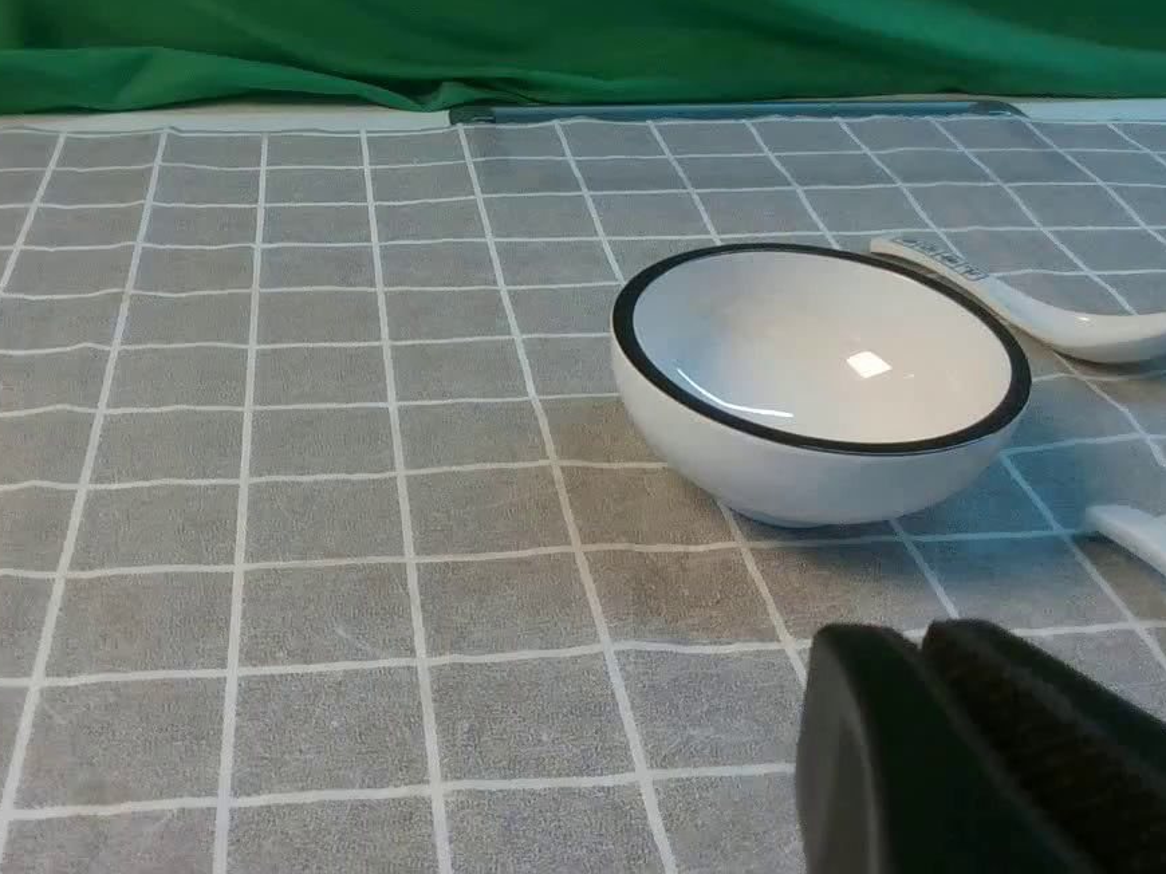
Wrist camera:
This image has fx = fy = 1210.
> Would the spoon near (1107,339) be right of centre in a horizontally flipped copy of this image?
no
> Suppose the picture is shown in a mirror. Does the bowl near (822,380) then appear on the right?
no
